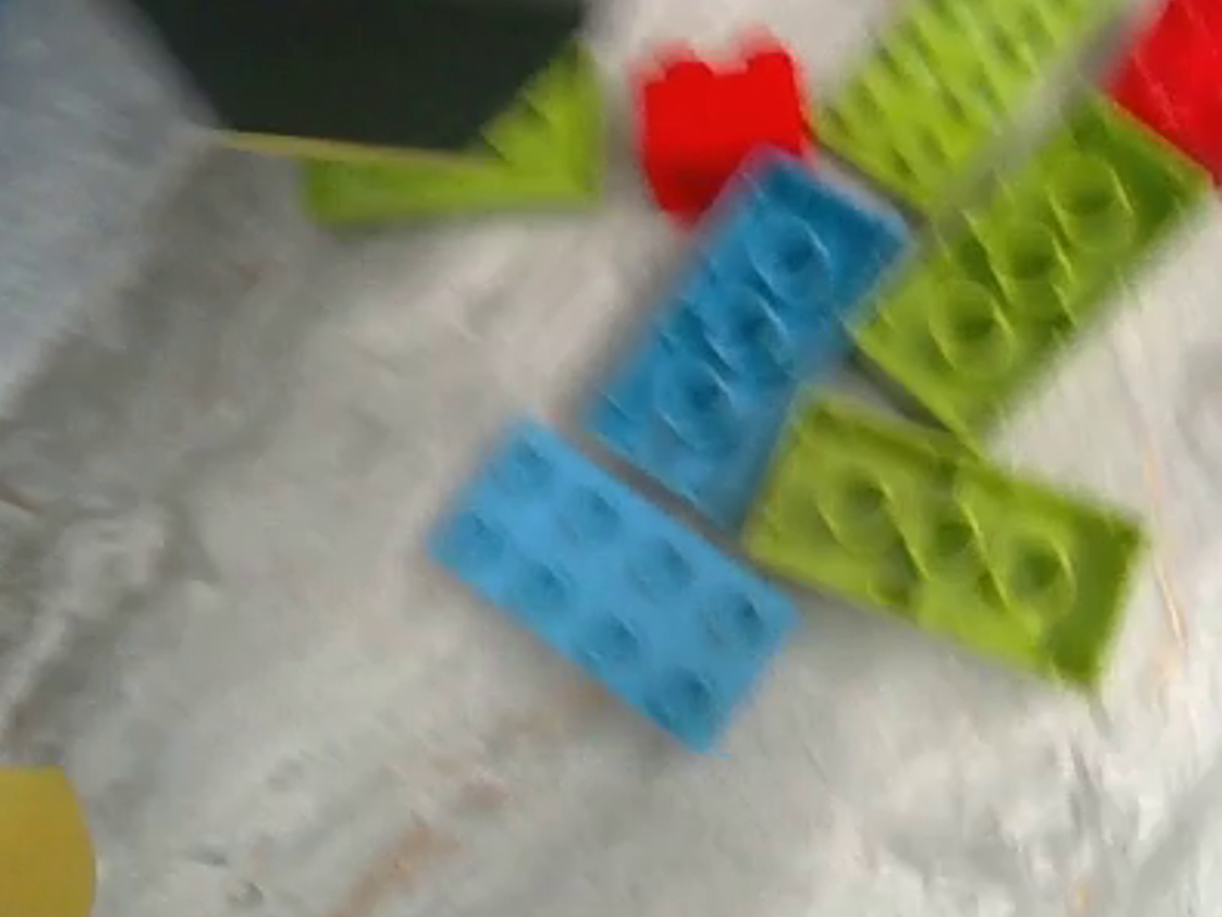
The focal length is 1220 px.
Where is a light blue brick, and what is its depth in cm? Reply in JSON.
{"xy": [612, 578], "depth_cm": 22.1}
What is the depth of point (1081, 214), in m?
0.224
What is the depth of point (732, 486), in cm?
21.9
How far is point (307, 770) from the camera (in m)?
0.241
